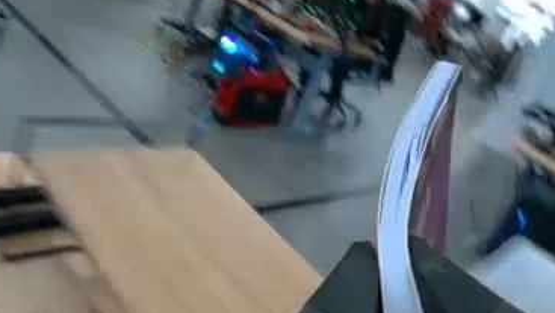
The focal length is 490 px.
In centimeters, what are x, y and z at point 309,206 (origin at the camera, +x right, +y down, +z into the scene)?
(18.7, 28.5, 279.9)

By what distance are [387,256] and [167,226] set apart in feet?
1.374

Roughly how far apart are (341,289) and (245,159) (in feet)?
9.688

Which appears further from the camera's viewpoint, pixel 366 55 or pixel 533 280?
pixel 366 55

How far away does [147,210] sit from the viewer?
0.497m

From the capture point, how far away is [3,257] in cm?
58.5

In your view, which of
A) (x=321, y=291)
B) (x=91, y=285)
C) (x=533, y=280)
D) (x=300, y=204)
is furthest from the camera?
(x=300, y=204)

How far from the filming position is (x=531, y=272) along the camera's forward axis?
355mm

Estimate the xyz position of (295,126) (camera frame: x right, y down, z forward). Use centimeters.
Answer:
(14.6, -22.3, 371.1)

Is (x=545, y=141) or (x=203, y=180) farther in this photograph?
(x=545, y=141)

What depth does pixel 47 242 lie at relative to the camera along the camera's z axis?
628 millimetres

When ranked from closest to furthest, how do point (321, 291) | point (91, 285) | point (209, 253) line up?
1. point (321, 291)
2. point (209, 253)
3. point (91, 285)

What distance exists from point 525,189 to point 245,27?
2.242m

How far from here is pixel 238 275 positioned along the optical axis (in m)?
0.455

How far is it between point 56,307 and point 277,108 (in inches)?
119.12

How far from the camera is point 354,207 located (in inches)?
118.09

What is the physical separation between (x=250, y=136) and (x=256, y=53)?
0.622 metres

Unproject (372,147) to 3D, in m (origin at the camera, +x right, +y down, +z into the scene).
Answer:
(0.800, -0.075, 4.055)

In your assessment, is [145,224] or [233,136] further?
[233,136]

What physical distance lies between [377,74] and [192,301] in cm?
360.6

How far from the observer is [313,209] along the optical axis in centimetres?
280.1

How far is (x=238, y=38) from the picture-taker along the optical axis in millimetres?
3621

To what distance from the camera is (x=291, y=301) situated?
44.6cm
